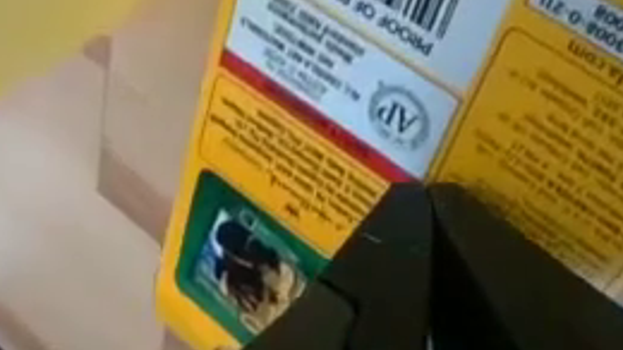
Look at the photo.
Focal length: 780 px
### Could you work out the distance between the point at (238, 281) and the point at (200, 334)?
A) 103 millimetres B) 60 millimetres C) 21 millimetres D) 35 millimetres
C

### Could you work out the distance between the point at (578, 147) and the point at (92, 17)?
A) 85 millimetres B) 50 millimetres C) 145 millimetres
A

### Could you work out the distance between the point at (612, 348) and the point at (602, 329) (millimeters)?
3 millimetres

### Estimate the distance between the camera and the point at (578, 147).
A) 182 millimetres B) 93 millimetres
B

### Say the depth of the point at (200, 334).
A) 157 millimetres B) 82 millimetres
A

### What depth would a depth sensor at the camera report for the point at (92, 17)?
A) 225 millimetres B) 134 millimetres C) 376 millimetres D) 629 millimetres
B

### Depth of the point at (602, 329) from the viewer?
A) 34 millimetres B) 66 millimetres C) 128 millimetres
B

